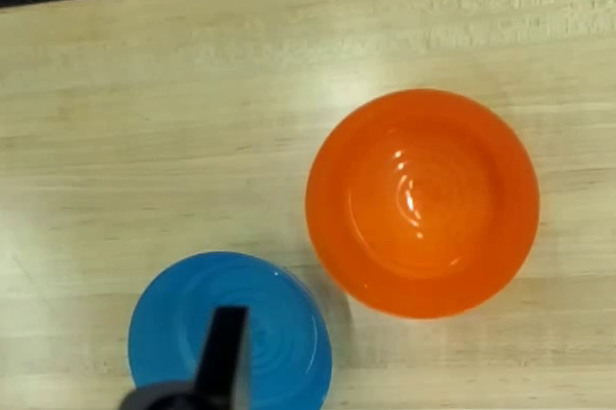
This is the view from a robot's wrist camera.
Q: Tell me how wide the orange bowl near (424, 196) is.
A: 12.6 centimetres.
